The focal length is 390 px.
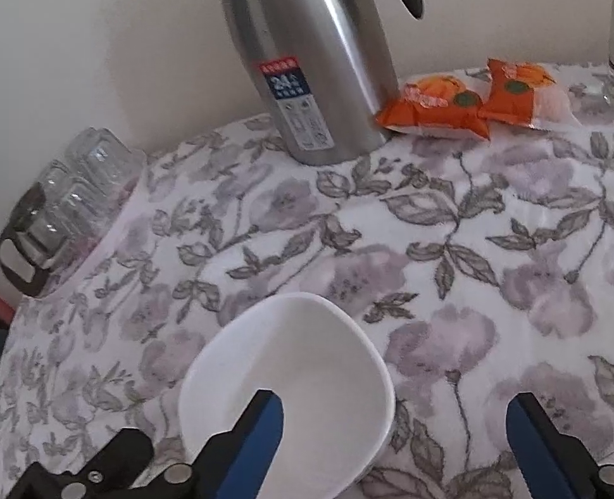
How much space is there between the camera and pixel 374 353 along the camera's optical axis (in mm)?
166

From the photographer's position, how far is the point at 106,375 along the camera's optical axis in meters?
0.33

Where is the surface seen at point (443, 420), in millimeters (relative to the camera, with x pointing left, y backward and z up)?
(-73, -189, -94)

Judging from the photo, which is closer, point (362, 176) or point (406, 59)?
point (362, 176)

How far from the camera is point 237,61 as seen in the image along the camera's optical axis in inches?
18.05

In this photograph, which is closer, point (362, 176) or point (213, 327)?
point (213, 327)

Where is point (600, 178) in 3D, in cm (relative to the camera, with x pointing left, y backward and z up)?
(-21.8, -23.2, 6.2)

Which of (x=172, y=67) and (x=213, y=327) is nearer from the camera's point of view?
(x=213, y=327)

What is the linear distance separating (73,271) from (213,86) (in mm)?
310

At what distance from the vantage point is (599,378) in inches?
6.33

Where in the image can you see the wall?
(67,4)

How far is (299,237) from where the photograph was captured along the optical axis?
0.32 m

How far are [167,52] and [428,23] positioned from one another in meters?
0.33

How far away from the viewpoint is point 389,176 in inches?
12.61

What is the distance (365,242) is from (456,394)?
0.433ft

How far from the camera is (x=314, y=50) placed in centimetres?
28.1

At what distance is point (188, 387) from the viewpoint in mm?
200

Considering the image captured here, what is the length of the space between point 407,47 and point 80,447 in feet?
1.79

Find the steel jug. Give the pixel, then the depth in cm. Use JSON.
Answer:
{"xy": [307, 35], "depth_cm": 27.5}
